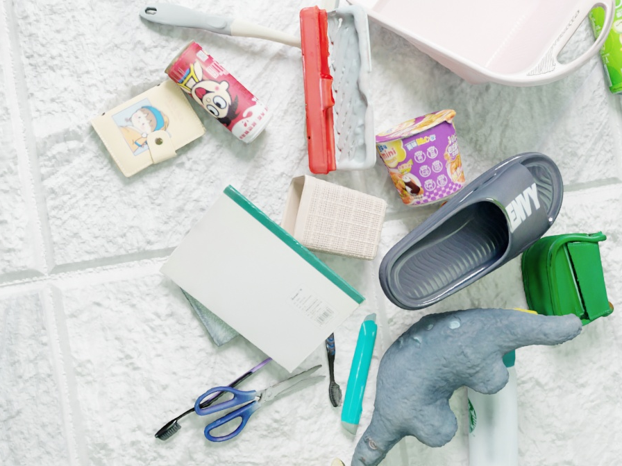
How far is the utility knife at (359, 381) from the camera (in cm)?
84.2
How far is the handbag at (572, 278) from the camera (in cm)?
88.4
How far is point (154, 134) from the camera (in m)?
0.769
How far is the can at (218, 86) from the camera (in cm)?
77.9
